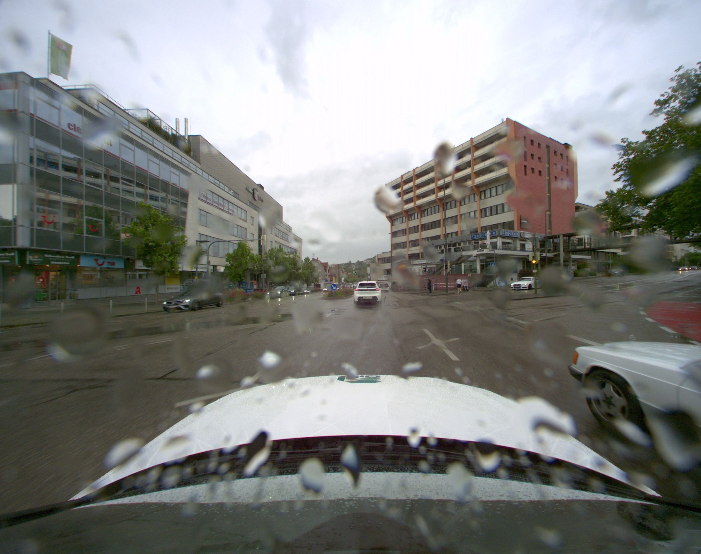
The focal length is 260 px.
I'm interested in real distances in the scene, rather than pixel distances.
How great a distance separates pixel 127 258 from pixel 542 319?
115 ft

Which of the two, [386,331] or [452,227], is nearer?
[386,331]

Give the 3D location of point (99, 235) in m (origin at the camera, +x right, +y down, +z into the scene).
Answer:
(-24.25, -3.76, 24.87)

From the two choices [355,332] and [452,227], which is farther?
[452,227]

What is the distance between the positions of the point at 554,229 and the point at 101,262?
72.0 metres

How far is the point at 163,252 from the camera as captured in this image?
24369 mm

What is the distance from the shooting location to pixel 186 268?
115 ft

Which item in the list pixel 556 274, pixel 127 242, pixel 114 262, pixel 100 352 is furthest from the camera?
pixel 556 274

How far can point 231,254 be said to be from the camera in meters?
41.9

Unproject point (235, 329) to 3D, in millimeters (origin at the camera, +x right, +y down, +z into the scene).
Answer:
(-3944, 1749, 8662)

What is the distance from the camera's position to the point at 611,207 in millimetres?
19382

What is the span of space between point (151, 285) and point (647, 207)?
45827 mm

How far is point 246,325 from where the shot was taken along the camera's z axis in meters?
9.36

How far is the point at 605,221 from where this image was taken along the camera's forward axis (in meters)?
19.9

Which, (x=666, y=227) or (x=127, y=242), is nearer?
(x=666, y=227)

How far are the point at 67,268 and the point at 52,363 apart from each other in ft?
82.9

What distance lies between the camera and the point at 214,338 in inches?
285

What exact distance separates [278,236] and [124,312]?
2253 inches

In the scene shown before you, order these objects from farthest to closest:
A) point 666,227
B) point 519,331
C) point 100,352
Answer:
point 666,227, point 519,331, point 100,352

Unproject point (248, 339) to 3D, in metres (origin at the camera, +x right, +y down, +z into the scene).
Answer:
(-2.83, 1.68, 6.95)

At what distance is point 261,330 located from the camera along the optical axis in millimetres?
8308

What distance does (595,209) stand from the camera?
20001 mm

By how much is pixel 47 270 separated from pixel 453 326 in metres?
30.4
